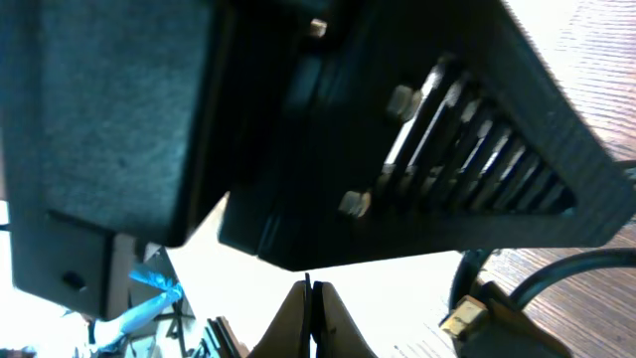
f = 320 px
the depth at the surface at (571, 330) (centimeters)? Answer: Its depth is about 16.7 centimeters.
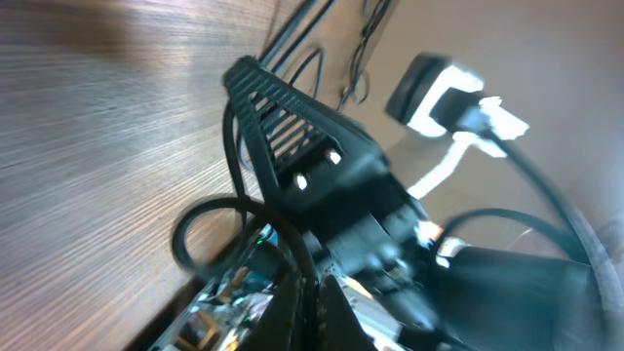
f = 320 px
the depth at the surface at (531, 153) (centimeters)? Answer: Its depth is about 84.5 centimeters.
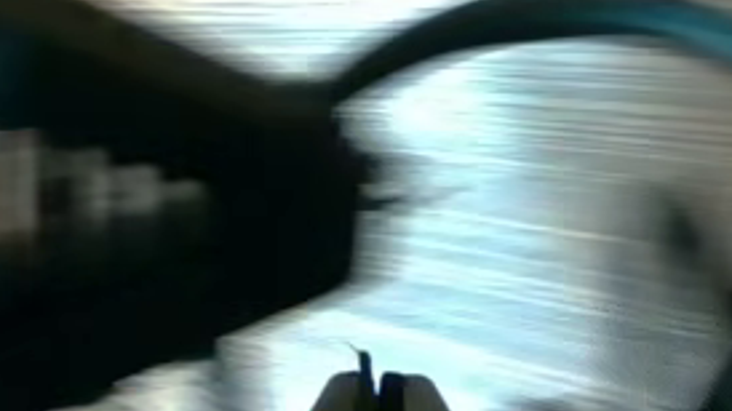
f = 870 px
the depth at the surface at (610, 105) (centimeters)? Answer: Its depth is about 19.6 centimeters.
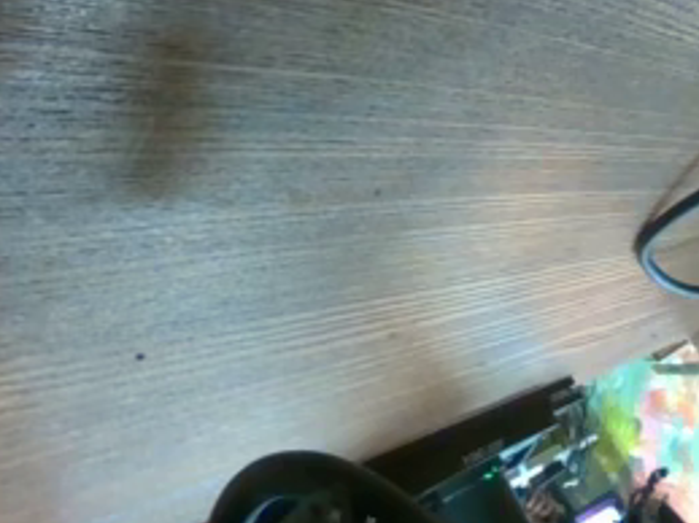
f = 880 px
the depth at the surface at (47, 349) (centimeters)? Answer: Its depth is about 16.1 centimeters.
